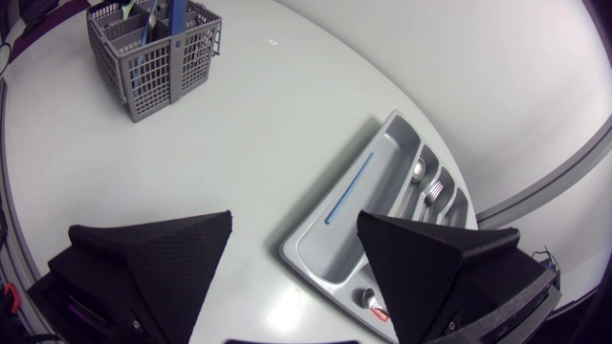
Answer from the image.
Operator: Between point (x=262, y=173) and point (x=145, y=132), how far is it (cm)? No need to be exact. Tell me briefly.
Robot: About 17 cm.
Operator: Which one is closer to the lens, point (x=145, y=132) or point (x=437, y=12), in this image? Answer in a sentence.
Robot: Point (x=145, y=132) is the nearer one.
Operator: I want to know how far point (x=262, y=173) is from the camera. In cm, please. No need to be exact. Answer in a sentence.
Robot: It's about 28 cm away.
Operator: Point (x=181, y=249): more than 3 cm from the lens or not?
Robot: yes
